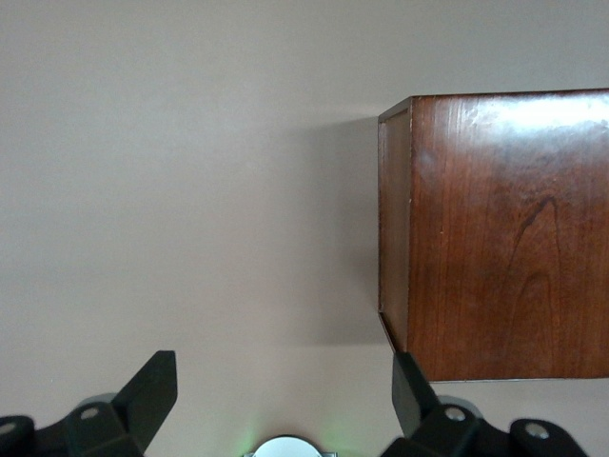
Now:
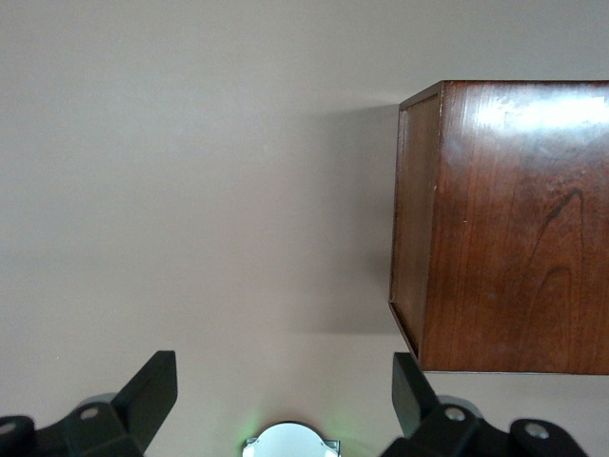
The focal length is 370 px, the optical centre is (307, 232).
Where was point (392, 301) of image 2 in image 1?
[381, 311]
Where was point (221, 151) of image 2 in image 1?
[205, 170]
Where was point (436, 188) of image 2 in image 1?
[411, 201]
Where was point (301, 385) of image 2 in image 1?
[295, 398]
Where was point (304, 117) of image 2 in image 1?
[285, 133]
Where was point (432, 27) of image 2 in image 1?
[406, 40]
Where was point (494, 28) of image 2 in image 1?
[467, 38]
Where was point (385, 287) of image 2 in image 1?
[374, 296]
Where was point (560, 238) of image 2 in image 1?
[537, 245]
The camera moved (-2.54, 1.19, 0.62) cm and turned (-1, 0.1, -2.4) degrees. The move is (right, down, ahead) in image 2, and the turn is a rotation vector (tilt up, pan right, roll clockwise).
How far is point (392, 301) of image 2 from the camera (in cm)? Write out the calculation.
Match in image 1: (381, 311)
Lens distortion: small
Corrected for the turn = (381, 311) rotated by (1, -0.1, 2.4) degrees = (377, 307)
Disparity in x = 377 - 392 = -15 px
Pixels from centre = 377 - 307 = 70 px
Depth = (focal length * move right - pixels from centre * move ahead) / disparity = (370 * (-2.54) - 70 * 0.62) / (-15) = (-939.8 - 43.4) / (-15) = -983.2 / (-15) = 65.5 cm
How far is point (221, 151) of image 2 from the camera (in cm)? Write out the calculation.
Match in image 1: (205, 170)
Lens distortion: small
Corrected for the turn = (205, 170) rotated by (1, -0.1, 2.4) degrees = (207, 159)
Disparity in x = 207 - 221 = -14 px
Pixels from centre = 207 - 307 = -100 px
Depth = (focal length * move right - pixels from centre * move ahead) / disparity = (370 * (-2.54) - (-100) * 0.62) / (-14) = (-939.8 - (-62)) / (-14) = -877.8 / (-14) = 62.7 cm
